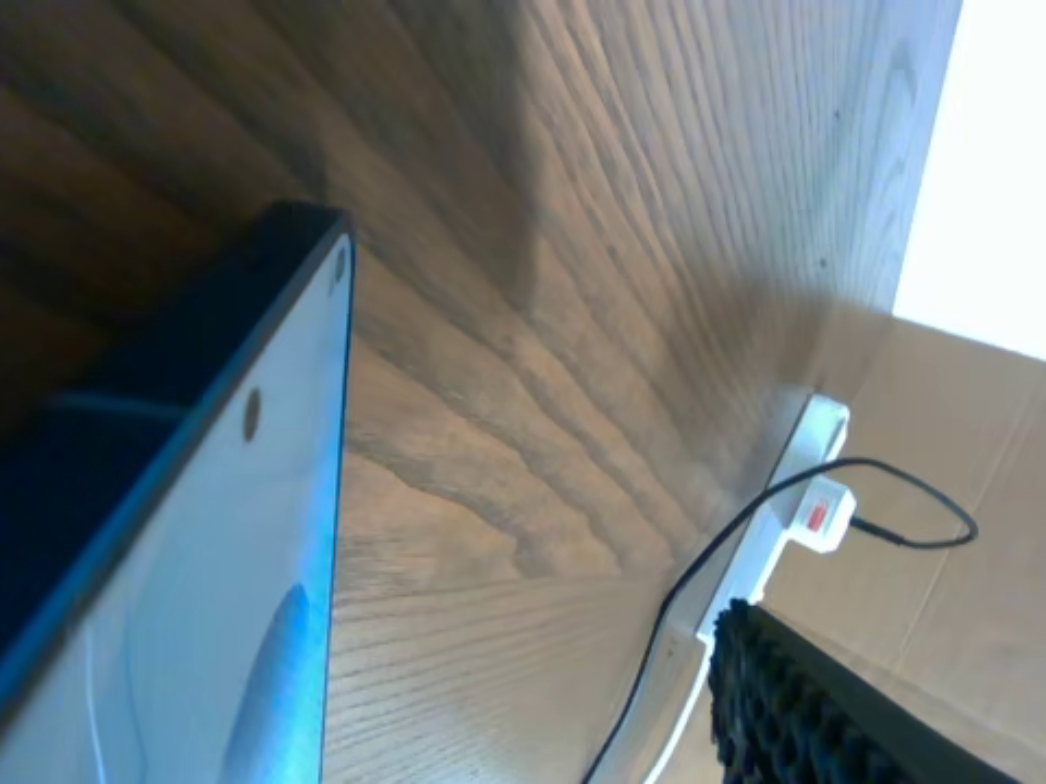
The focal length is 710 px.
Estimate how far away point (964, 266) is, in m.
0.704
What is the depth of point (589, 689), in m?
0.301
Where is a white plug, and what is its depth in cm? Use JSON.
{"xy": [818, 525], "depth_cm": 49.4}
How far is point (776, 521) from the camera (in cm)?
51.8
